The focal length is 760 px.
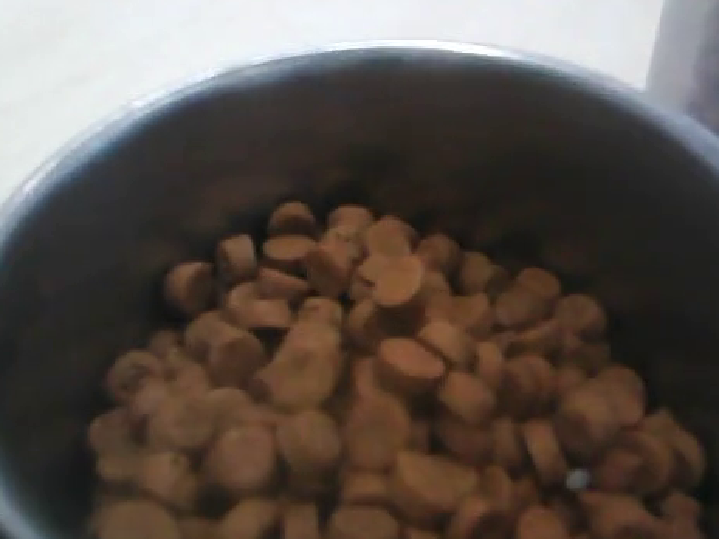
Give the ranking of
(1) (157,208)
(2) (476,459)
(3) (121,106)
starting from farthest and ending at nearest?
(3) (121,106), (1) (157,208), (2) (476,459)

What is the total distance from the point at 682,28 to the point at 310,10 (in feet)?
0.457

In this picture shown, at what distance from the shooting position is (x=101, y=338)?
10.1 centimetres

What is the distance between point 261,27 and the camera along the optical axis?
0.265 m

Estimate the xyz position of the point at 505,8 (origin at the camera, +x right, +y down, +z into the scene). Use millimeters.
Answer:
(52, -93, 267)

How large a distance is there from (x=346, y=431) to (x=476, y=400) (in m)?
0.015

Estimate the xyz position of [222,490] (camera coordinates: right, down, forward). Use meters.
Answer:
(-0.013, 0.022, 0.079)

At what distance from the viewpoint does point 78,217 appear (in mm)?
93

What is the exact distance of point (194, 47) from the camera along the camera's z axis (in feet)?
0.844

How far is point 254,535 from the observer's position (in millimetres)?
65

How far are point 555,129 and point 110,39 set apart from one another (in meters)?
0.205

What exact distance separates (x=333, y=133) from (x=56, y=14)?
0.208 meters

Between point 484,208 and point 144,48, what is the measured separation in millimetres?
183

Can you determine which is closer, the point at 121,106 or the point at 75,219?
the point at 75,219

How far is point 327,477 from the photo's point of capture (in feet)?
0.253

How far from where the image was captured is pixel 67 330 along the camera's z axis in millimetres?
95

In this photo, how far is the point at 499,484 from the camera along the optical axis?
0.255 ft

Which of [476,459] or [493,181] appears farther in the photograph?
[493,181]

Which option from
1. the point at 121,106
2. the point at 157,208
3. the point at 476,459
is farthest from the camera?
the point at 121,106

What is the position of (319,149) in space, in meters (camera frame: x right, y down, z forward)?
(-0.006, -0.018, 0.111)

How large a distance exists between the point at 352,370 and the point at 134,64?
0.629ft

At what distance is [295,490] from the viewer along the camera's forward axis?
7.6 cm
